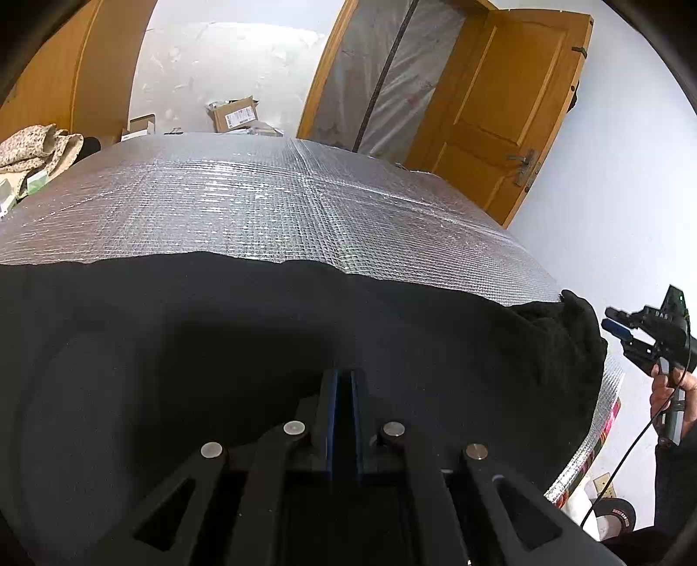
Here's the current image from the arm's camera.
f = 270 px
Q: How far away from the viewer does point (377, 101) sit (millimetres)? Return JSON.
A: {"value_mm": 1348}
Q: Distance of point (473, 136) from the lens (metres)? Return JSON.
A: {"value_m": 1.071}
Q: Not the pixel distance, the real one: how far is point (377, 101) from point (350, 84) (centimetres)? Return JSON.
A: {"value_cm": 21.8}
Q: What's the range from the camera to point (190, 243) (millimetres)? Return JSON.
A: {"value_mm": 172}
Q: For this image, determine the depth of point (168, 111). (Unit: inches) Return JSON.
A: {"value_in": 32.9}
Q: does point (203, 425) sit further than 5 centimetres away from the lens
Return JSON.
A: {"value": true}
